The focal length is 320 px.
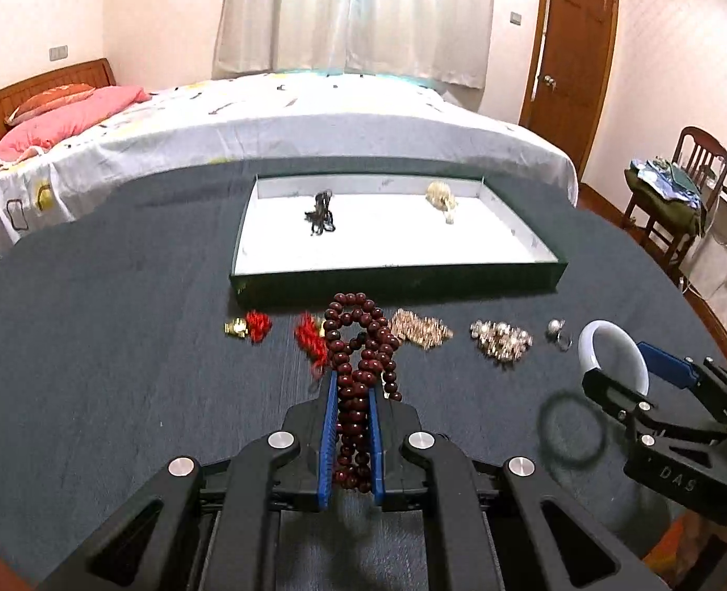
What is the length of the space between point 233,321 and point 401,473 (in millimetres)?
214

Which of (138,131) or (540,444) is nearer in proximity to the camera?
(540,444)

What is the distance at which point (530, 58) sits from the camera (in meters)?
1.581

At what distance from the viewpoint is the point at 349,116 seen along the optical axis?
57.1 cm

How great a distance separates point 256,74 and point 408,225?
1.849 meters

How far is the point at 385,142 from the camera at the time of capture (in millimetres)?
600

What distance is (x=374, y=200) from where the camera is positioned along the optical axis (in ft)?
1.374

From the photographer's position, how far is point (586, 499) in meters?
0.147

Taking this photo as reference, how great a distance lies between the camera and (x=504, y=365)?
0.234 m

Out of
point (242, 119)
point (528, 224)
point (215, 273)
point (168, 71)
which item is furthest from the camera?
point (168, 71)

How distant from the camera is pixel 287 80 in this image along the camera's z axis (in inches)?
49.90

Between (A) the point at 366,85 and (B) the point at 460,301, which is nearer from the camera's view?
(B) the point at 460,301

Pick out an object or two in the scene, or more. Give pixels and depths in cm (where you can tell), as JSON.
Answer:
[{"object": "chair", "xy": [668, 200]}, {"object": "white floor", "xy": [393, 233], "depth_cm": 35.9}, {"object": "ring", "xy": [559, 333]}, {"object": "pearl brooch", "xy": [502, 341], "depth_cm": 24.1}, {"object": "dark red bead bracelet", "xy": [360, 349]}]

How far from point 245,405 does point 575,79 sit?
9.061 feet

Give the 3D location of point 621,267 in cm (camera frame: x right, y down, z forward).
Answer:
(40.0, -4.4, 37.9)

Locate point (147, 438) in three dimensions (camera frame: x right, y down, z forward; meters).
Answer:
(-0.141, 0.094, 0.161)

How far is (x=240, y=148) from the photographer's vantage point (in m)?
0.571

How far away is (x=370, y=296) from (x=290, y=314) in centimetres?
6.9
